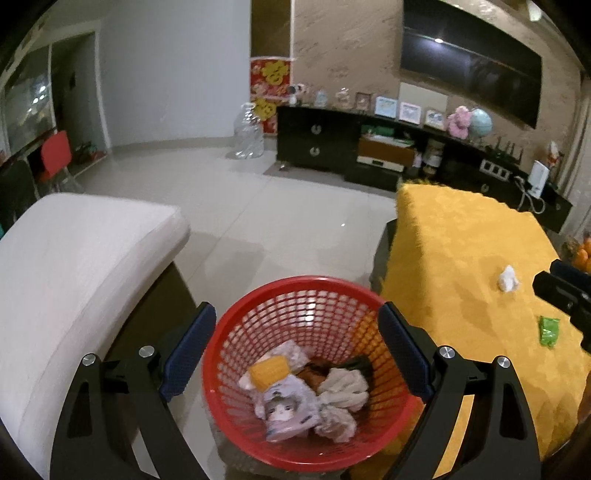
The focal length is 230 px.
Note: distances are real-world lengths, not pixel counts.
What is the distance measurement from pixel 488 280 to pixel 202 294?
77.9 cm

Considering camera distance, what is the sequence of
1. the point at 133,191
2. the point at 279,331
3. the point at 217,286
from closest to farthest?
the point at 279,331 → the point at 217,286 → the point at 133,191

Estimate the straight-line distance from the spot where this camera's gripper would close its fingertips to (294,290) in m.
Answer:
0.133

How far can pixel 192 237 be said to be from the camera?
944 millimetres

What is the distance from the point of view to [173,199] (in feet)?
3.942

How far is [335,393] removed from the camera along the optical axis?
19.4 centimetres

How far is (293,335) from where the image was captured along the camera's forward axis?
1.019 ft

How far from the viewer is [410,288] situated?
31.8cm

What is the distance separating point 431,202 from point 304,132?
1.008 m

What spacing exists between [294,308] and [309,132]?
1.203 m

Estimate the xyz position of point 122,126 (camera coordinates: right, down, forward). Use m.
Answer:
(-2.250, -1.542, 2.016)

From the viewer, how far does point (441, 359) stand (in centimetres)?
6.2

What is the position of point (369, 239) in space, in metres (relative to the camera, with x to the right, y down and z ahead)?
(0.320, -0.026, 0.959)

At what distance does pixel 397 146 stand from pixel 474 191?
566 millimetres

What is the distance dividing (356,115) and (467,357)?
1246mm

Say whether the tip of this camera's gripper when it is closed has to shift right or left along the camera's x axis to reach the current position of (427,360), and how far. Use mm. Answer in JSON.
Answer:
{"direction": "right", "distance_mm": 47}

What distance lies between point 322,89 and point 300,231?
117.3 cm

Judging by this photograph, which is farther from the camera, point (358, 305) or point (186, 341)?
point (358, 305)

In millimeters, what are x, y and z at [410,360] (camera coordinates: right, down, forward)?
(45, 45, 73)

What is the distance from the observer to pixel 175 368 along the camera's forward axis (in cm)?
6.6

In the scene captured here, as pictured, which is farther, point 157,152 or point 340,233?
point 157,152

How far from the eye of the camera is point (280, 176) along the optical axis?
1389mm

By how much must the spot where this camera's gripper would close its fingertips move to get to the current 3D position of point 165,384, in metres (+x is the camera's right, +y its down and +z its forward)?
(-0.043, 0.012, -0.074)

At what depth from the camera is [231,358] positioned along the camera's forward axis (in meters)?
0.220

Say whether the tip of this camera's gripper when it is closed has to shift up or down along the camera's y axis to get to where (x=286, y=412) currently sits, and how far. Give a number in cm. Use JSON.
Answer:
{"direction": "down", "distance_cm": 12.9}

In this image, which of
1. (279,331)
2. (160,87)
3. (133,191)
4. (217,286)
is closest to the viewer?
(279,331)

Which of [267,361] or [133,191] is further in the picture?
[133,191]
